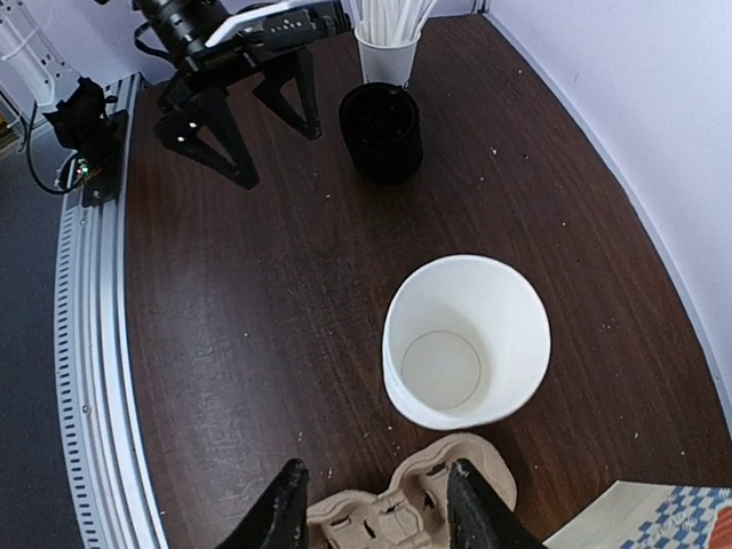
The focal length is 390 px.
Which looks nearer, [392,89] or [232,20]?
[232,20]

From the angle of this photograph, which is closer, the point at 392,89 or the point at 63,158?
the point at 392,89

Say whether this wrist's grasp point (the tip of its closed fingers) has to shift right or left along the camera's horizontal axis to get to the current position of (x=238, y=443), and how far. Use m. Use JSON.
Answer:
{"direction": "left", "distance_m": 0.141}

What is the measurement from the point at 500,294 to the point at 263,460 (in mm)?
295

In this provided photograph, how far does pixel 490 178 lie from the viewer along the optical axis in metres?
0.487

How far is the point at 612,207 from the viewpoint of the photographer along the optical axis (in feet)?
1.548

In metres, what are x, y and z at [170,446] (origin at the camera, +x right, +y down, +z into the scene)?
(-0.220, 0.192, 0.357)

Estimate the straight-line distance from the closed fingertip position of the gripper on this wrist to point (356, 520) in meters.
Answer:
0.303

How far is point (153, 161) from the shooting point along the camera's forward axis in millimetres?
510

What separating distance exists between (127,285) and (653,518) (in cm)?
62.4

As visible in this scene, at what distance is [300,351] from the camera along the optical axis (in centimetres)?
40.1

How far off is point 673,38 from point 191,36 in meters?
0.533

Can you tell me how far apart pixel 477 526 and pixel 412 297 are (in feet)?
0.516

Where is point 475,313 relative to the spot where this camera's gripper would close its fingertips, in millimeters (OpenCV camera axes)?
(60, -29, 135)

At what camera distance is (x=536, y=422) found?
0.367 m

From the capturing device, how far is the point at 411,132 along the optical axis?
15.91 inches

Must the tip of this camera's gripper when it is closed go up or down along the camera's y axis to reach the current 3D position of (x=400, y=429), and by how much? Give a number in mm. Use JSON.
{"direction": "down", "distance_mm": 104}

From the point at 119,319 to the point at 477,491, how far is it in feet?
1.576

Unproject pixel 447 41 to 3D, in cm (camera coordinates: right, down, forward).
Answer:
(13.8, -41.7, 61.1)

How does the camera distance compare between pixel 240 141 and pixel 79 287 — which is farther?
pixel 79 287

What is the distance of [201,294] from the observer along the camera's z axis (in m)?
0.427

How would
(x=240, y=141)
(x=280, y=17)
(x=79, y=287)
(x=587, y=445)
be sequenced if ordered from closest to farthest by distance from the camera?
(x=280, y=17), (x=240, y=141), (x=587, y=445), (x=79, y=287)

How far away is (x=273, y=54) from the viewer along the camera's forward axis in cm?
23.2

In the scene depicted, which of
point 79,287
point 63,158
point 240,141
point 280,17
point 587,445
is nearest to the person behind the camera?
point 280,17

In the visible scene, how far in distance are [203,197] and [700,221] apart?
2.193ft

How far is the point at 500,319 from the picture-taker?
0.216 metres

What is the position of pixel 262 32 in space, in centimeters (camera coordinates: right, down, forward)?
(-7.0, -15.2, 20.9)
